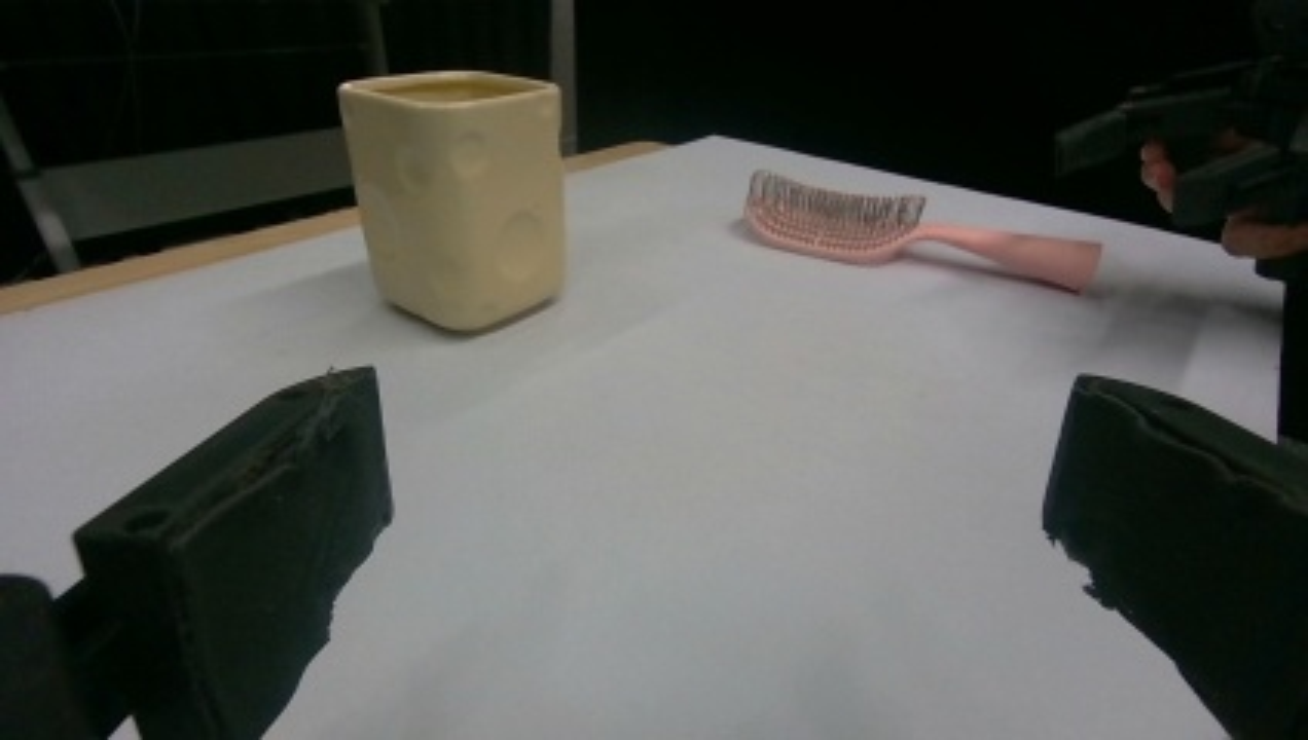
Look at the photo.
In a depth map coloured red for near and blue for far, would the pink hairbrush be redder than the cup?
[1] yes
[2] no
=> 2
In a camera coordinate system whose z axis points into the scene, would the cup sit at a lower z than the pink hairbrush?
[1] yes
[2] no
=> 1
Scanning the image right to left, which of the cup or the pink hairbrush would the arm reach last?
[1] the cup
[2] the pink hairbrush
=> 1
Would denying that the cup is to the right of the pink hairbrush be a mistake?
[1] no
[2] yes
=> 1
